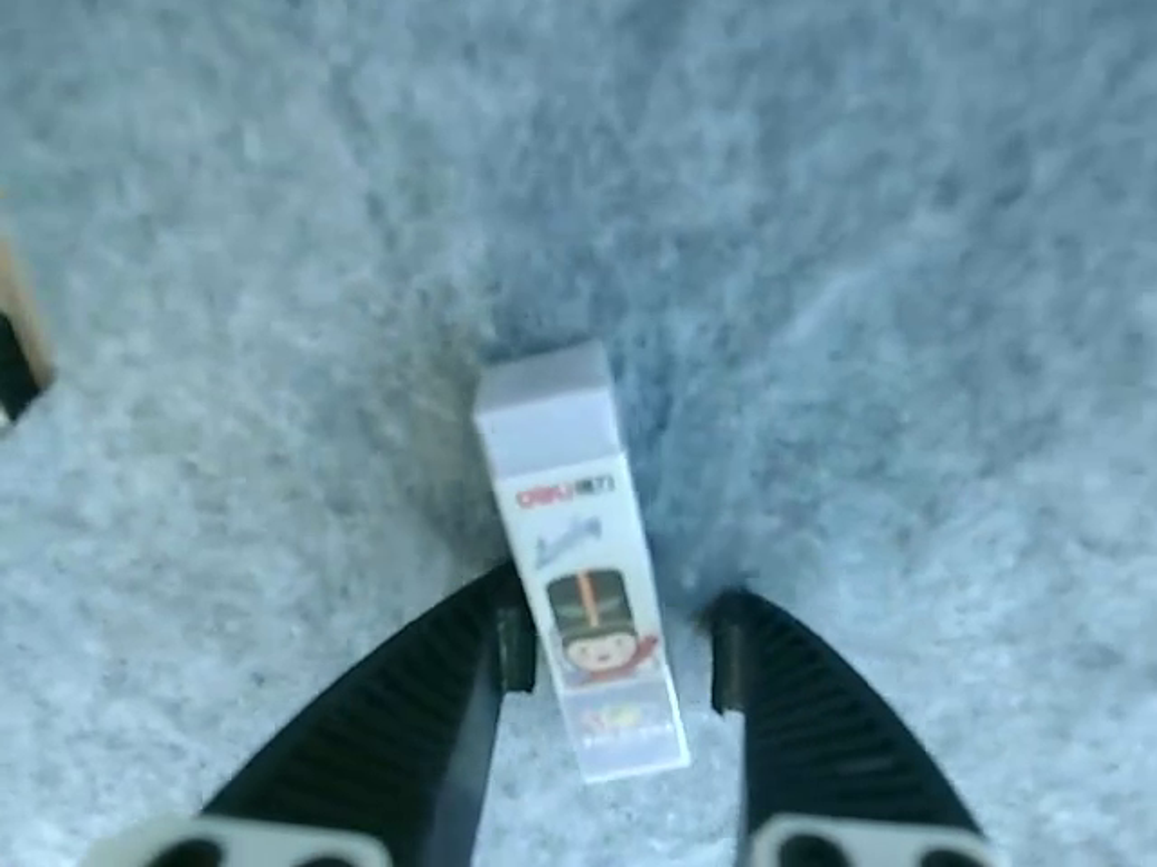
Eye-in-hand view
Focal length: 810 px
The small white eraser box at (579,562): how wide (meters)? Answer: My estimate is 0.017 m.
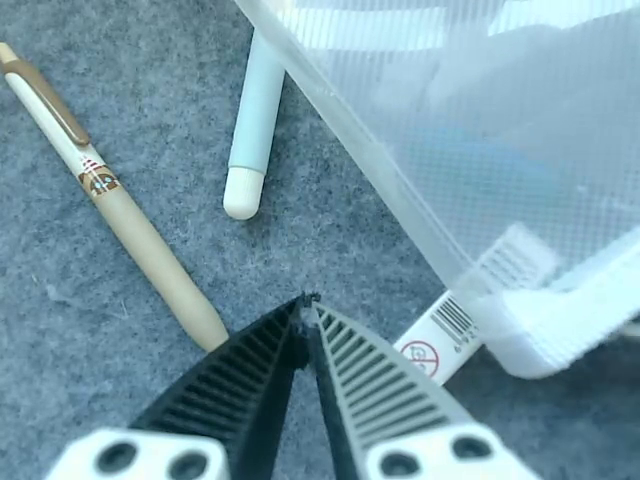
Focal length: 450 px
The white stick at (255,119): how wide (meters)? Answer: My estimate is 0.012 m.
